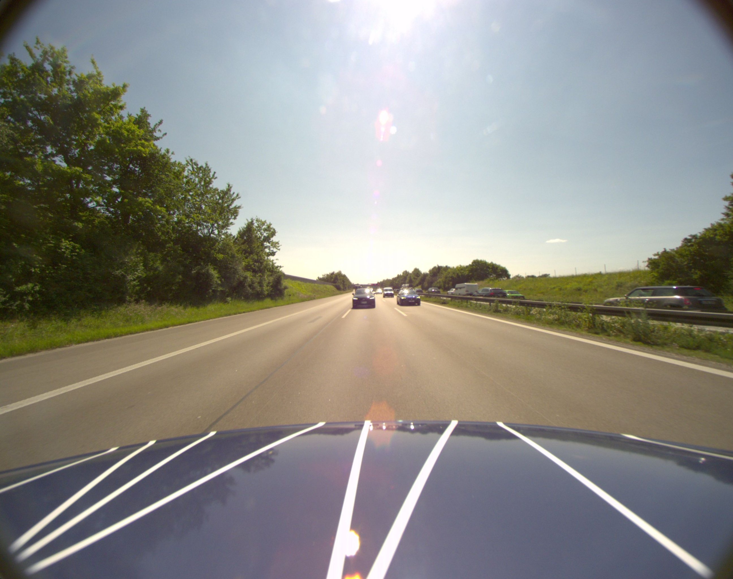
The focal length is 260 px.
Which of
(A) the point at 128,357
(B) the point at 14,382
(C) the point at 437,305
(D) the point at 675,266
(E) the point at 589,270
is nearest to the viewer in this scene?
(B) the point at 14,382

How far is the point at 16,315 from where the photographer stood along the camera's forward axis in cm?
1024

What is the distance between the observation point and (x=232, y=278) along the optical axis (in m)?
26.9

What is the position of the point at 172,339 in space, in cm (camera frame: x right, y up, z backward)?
(-735, -178, -966)

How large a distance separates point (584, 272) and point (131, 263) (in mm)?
54972

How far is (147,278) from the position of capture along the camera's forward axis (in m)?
16.6

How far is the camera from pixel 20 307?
1029 cm

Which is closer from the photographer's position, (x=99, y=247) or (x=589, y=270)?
(x=99, y=247)

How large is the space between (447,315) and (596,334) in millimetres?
7157

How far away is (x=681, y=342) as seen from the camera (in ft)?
21.8

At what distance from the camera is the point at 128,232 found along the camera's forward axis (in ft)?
51.7

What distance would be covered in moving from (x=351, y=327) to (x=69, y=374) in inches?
319

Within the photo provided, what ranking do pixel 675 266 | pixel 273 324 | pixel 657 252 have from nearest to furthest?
pixel 273 324, pixel 675 266, pixel 657 252

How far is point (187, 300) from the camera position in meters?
20.5

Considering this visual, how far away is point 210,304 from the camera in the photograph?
2258 cm

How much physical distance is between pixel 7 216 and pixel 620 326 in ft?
74.0

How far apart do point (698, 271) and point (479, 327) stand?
2970 cm

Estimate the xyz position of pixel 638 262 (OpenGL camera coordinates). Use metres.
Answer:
(34.76, 3.82, -33.08)

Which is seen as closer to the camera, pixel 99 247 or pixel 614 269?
pixel 99 247

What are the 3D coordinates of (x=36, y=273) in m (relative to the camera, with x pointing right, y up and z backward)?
(-13.84, 0.78, -10.74)

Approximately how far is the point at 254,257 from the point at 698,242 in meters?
45.8

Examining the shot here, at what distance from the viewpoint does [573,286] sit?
127 ft

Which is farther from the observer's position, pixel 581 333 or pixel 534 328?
pixel 534 328
